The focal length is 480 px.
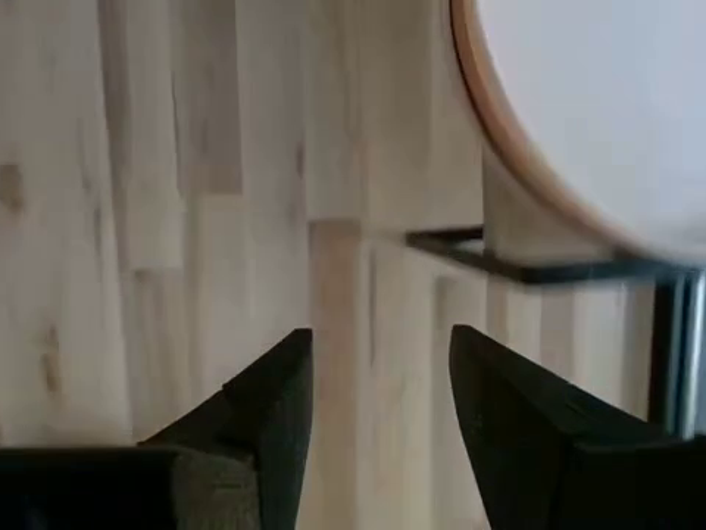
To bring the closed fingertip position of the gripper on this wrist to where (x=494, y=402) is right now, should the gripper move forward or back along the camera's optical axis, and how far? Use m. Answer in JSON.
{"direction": "back", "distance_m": 0.029}

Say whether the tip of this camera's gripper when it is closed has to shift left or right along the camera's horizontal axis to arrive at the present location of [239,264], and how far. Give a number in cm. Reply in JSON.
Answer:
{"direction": "left", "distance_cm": 8.8}

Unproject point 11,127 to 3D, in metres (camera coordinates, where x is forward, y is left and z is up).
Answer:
(0.303, 0.223, 0.090)

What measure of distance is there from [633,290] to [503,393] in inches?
14.42

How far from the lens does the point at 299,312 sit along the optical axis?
34.7cm

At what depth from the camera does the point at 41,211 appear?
0.312m

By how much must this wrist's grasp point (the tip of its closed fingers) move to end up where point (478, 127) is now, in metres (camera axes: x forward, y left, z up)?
(0.062, -0.037, 0.068)

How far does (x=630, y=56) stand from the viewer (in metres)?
0.186

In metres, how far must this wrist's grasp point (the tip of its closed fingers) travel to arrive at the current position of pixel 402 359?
0.262

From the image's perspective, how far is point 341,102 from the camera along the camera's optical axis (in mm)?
333

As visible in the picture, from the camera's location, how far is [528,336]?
377mm

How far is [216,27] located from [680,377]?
0.434 m

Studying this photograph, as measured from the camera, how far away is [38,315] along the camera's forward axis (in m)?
0.319

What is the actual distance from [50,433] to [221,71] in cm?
28.0

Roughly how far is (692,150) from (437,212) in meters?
0.181

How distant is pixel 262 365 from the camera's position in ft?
0.271

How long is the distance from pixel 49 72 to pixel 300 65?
164 millimetres

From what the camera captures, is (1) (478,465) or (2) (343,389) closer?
(1) (478,465)

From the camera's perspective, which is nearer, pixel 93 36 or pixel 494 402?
pixel 494 402

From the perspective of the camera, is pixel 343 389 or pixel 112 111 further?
pixel 343 389

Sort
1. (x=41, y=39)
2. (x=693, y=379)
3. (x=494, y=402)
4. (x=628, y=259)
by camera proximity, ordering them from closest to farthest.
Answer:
(x=494, y=402) → (x=628, y=259) → (x=41, y=39) → (x=693, y=379)

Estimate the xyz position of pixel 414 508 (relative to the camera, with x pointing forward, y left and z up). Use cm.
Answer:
(38.2, -4.9, -19.5)

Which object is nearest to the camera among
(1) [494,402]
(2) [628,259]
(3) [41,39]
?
(1) [494,402]

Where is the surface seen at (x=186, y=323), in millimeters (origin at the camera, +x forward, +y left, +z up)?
(335, 119, -41)

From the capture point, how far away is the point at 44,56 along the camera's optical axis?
0.301 meters

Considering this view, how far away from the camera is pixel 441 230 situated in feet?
1.166

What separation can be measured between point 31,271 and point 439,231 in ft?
0.937
